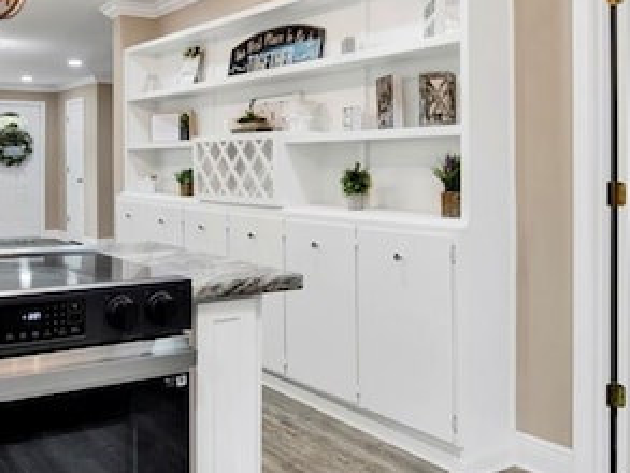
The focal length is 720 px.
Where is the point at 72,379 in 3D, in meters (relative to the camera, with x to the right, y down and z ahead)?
(-0.52, 0.30, 1.53)

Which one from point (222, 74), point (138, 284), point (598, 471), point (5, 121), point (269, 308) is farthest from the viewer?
point (5, 121)

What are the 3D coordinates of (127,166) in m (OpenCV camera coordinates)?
(-1.49, -0.55, 5.59)

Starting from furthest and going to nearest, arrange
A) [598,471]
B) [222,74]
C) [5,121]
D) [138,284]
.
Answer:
1. [5,121]
2. [222,74]
3. [598,471]
4. [138,284]

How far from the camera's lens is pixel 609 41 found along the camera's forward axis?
279 centimetres

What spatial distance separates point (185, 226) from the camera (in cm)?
452

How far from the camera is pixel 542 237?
297 cm

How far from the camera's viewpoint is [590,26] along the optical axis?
9.03 ft

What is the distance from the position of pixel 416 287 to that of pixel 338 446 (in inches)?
31.0

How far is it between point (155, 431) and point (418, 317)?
155 centimetres

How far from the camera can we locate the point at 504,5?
117 inches

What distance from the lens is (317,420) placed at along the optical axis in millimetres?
3527

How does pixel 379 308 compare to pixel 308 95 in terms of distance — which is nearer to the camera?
pixel 379 308

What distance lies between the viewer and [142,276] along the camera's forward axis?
172cm

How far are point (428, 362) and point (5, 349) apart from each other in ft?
6.25

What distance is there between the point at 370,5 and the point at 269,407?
211 centimetres

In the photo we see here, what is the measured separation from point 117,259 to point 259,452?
2.14 ft

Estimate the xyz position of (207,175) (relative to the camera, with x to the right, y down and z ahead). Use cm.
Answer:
(-67, -38, 442)

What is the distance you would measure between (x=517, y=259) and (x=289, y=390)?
58.0 inches

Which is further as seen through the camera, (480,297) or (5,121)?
(5,121)

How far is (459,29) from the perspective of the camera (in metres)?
2.99

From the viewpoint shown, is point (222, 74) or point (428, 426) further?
point (222, 74)

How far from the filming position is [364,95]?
3767mm
